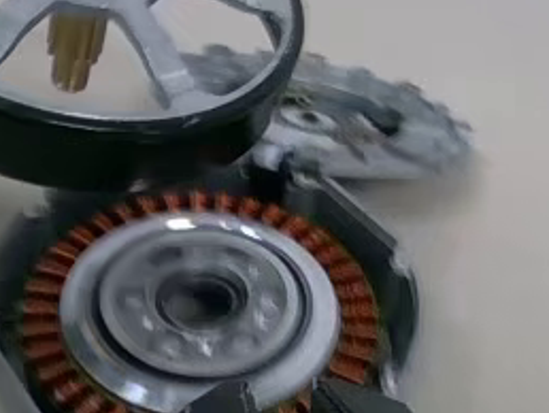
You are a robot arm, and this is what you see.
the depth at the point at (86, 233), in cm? about 19.5 cm
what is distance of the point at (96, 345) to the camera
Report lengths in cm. about 16.9 cm
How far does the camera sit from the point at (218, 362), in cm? about 16.9 cm
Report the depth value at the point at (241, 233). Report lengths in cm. about 19.9 cm
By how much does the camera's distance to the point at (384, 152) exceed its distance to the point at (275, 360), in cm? about 5.6 cm
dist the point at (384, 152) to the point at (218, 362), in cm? about 8.4 cm
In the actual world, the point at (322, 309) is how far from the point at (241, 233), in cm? about 2.9 cm
